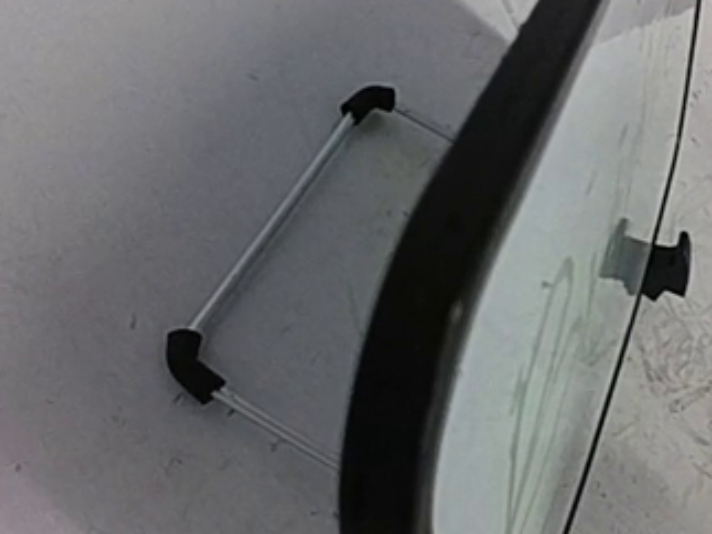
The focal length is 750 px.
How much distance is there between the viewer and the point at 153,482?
22.7cm

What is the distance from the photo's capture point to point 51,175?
0.263m

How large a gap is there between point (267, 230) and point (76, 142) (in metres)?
0.082

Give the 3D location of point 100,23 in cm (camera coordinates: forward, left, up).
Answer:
(30.2, 11.3, 10.3)

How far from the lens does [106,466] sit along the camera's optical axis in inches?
8.83

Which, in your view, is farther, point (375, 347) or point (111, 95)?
point (111, 95)

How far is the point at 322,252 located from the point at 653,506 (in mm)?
171

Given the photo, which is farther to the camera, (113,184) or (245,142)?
(245,142)

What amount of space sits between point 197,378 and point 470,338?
7.92 inches

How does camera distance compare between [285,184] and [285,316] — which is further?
[285,184]

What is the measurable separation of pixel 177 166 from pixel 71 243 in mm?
53

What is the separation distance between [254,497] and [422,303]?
202 mm

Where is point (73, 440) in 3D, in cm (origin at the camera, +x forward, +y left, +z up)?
(22.4, 9.0, -5.5)

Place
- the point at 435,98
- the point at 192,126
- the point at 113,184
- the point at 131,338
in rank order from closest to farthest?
1. the point at 131,338
2. the point at 113,184
3. the point at 192,126
4. the point at 435,98

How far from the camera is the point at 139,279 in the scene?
0.845 ft

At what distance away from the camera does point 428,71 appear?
35.6 centimetres

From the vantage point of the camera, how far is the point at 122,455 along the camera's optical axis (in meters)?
0.228

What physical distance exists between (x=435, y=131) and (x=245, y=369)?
148mm

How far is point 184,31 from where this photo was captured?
1.036 ft

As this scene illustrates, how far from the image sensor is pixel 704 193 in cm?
39.1

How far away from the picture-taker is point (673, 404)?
1.026ft

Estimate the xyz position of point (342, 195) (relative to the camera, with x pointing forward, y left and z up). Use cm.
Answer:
(30.4, 0.5, 2.9)

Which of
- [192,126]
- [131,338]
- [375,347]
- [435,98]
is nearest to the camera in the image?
[375,347]
